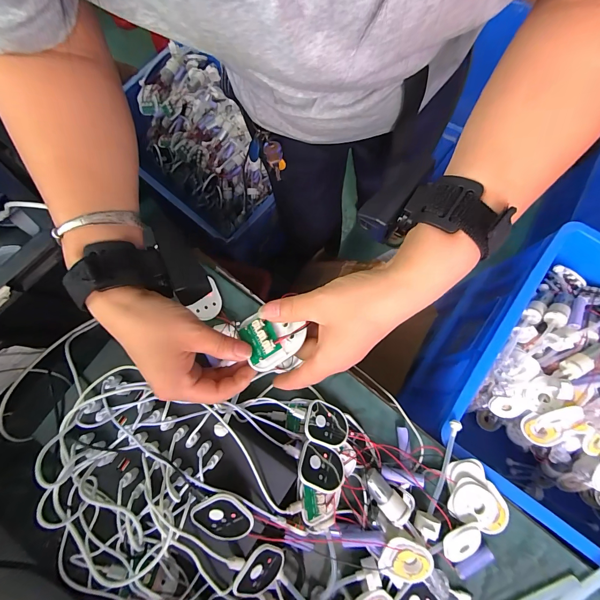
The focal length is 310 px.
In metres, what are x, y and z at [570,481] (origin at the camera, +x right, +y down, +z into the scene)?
(0.476, 0.319, 0.546)

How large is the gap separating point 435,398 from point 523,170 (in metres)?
0.47

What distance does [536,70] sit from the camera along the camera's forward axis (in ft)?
0.59

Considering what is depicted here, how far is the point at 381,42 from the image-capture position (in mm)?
181

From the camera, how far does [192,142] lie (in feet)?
2.85

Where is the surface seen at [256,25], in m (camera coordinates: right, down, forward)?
(-0.025, -0.156, 0.176)

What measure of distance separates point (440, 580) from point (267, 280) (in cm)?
66.5

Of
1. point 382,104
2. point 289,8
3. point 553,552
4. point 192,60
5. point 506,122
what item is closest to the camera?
point 289,8

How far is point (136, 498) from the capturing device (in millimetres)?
291

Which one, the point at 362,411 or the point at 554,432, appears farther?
the point at 554,432

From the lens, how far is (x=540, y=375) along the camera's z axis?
468mm

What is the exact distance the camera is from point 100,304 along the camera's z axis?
21.7 centimetres

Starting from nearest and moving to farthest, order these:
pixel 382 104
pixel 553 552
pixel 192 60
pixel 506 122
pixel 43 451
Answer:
pixel 506 122
pixel 43 451
pixel 382 104
pixel 553 552
pixel 192 60

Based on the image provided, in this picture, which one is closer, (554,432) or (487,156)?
(487,156)

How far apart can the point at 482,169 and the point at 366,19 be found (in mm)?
109

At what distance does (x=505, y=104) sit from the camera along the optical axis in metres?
0.19

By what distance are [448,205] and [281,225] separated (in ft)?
2.51

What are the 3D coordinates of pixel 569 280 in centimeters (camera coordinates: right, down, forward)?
(45.4, -3.3, 52.3)

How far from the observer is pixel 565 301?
47.6cm

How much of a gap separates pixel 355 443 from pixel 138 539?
25.1 centimetres

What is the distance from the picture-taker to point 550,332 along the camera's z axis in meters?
0.46

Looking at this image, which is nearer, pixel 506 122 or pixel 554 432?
pixel 506 122

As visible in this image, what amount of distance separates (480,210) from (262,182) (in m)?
0.75
